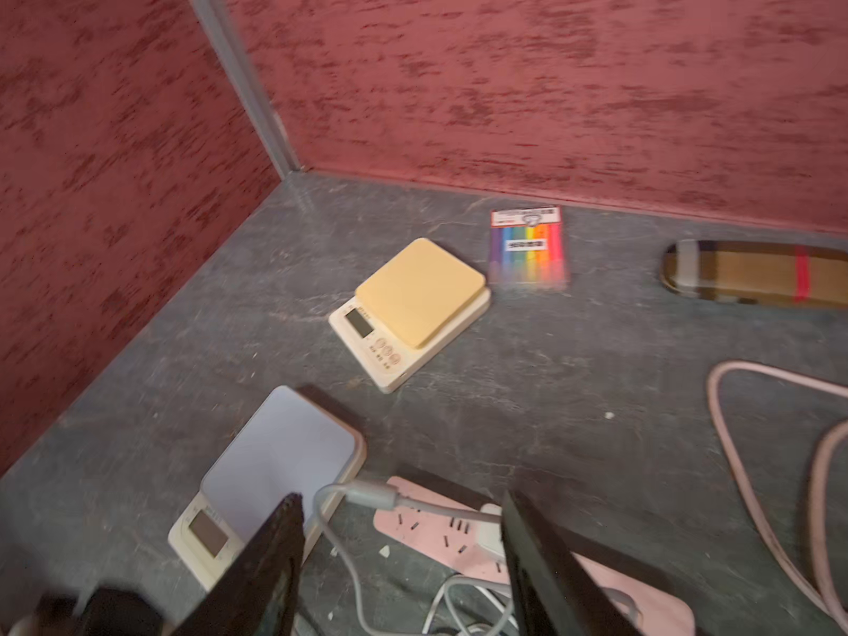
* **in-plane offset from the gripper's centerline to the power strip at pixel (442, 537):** right: 0.034 m and down: 0.198 m
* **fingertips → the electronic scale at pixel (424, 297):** 0.348 m
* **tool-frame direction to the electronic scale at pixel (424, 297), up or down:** down
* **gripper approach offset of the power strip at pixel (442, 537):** 0.122 m
